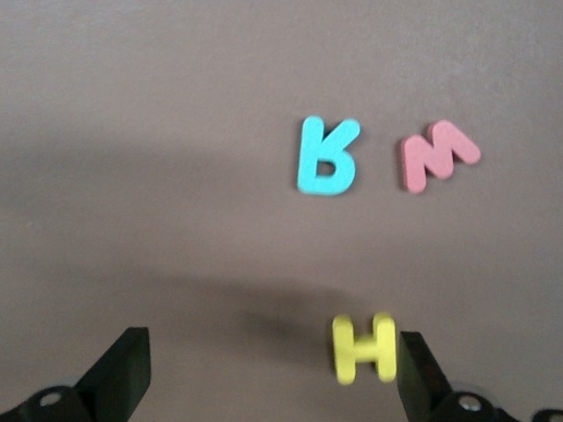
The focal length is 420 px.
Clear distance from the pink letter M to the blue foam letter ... 2.0cm
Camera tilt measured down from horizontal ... 78 deg
